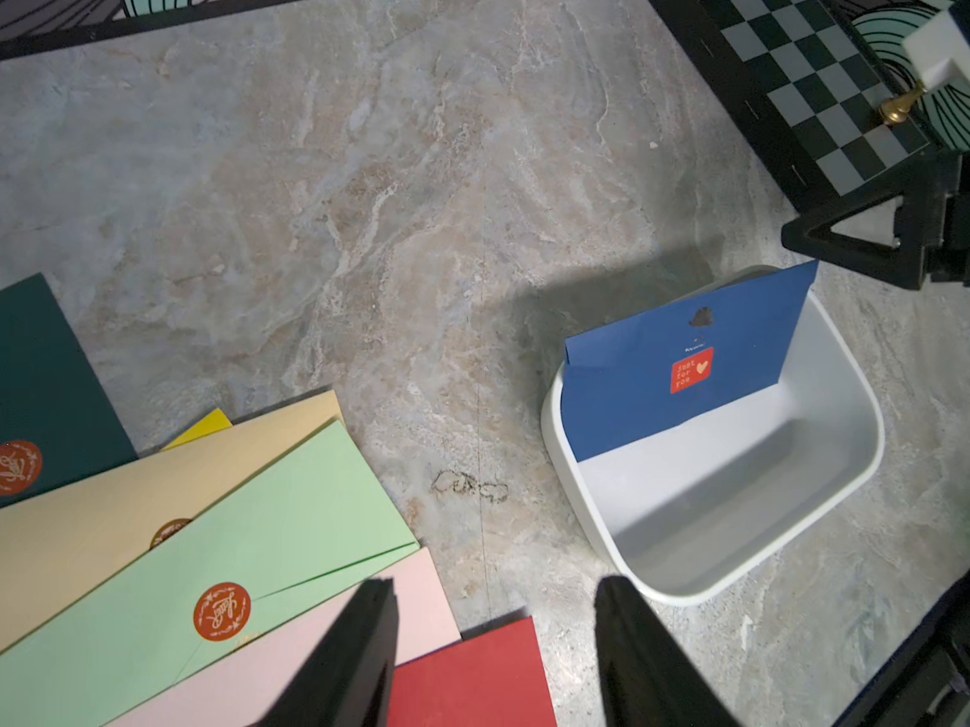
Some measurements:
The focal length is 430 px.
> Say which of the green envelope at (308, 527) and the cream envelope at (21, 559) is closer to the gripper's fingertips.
green envelope
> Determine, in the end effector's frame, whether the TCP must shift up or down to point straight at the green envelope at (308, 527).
down
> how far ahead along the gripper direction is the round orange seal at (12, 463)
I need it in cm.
14.1
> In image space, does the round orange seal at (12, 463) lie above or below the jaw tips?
above
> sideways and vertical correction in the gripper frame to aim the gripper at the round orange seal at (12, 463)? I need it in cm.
29.2 left and 8.7 down
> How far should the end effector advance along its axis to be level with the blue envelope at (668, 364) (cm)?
20.6
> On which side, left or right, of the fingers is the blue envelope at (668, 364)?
right
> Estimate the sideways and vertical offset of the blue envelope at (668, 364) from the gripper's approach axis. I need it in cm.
12.2 right and 6.0 down
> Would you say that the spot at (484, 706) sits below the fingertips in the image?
yes
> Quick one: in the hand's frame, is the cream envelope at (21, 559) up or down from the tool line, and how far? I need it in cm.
13.0 down
